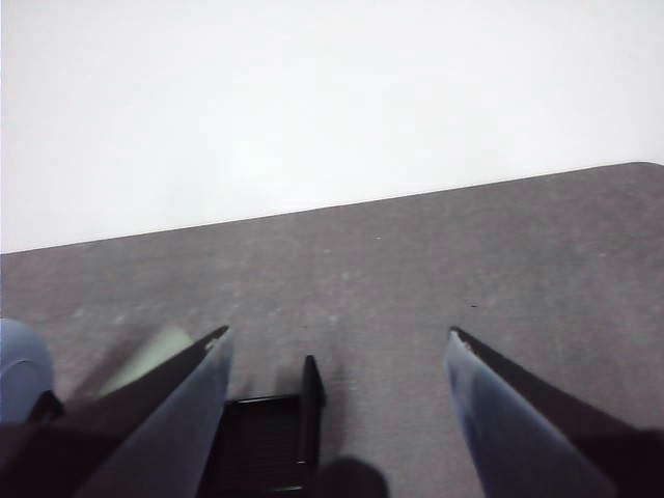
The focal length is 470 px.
Input: From this vantage point, how far off is the rack near 265,441, in centimetres?
Output: 50.7 centimetres
Input: For this image, determine the depth of the surface at 333,102. Give it in centimetres.
Output: 74.8 centimetres
Input: The surface at 181,159 — depth, in centimetres?
Output: 80.4 centimetres
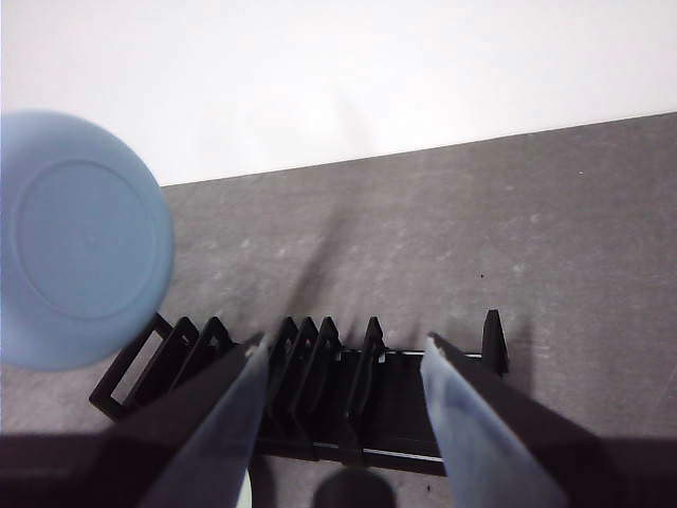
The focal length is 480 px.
Input: From this vantage point, how far off is the rack near 317,393, in centimetres?
Output: 45.8 centimetres
Input: For this image, determine the depth of the surface at 447,399. Give it in centimetres.
Output: 10.8 centimetres
Input: The surface at 317,221 — depth, in centimetres?
Output: 73.0 centimetres
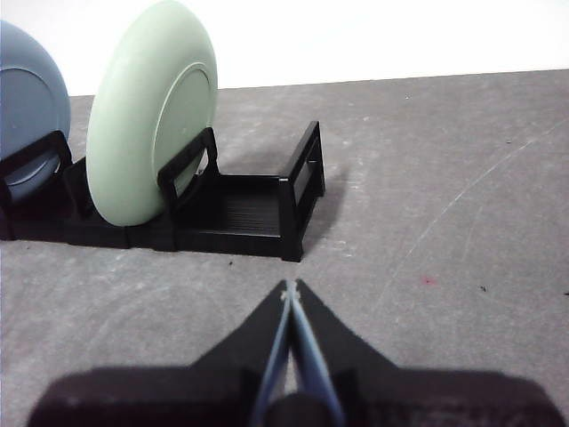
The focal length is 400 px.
Input: From this vantage point, how far off is the surface at 134,311, in centimetres?
Output: 30.7 centimetres
Input: For this image, determine the depth of the green plate near 147,121. Give it in centimetres.
Output: 29.1 centimetres
Input: The surface at 491,180 — depth, in centimetres?
Output: 40.1 centimetres
